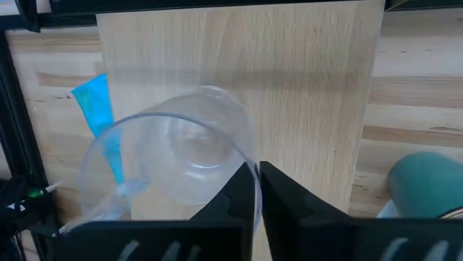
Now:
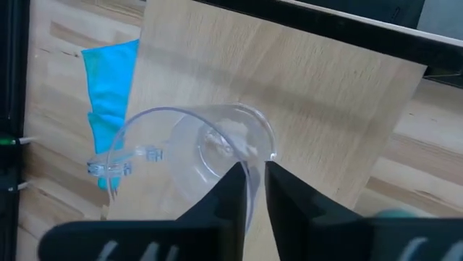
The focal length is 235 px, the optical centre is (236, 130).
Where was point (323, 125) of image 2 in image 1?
[299, 92]
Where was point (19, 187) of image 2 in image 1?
[61, 231]
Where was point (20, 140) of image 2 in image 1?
[47, 189]
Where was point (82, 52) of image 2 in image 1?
[72, 92]
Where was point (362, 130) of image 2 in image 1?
[340, 85]
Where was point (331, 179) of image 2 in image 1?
[325, 144]
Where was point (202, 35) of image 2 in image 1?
[158, 41]
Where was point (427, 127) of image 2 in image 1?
[424, 59]
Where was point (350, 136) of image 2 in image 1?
[330, 95]
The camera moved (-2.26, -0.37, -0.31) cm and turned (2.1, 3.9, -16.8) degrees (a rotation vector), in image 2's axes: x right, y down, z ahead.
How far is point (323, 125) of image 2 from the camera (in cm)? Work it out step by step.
Same point in image 1: (299, 92)
Lens distortion: small
Without the rotation = (299, 92) rotated by (-2.1, -3.9, 16.8) degrees = (289, 118)
Parallax in x = 289 - 323 = -34 px
Pixels from centre = 289 - 236 = 53 px
Depth = (focal length * move right - pixels from centre * move ahead) / parallax = (235 * (-2.26) - 53 * (-0.31)) / (-34) = (-531.1 - (-16.43)) / (-34) = -514.67 / (-34) = 15.1 cm
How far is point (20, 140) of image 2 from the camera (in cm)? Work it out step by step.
Same point in image 1: (47, 189)
Lens distortion: small
Without the rotation = (47, 189) rotated by (-2.1, -3.9, 16.8) degrees = (7, 138)
Parallax in x = 7 - 20 = -13 px
Pixels from centre = 7 - 236 = -229 px
Depth = (focal length * move right - pixels from centre * move ahead) / parallax = (235 * (-2.26) - (-229) * (-0.31)) / (-13) = (-531.1 - 70.99) / (-13) = -602.09 / (-13) = 46.3 cm
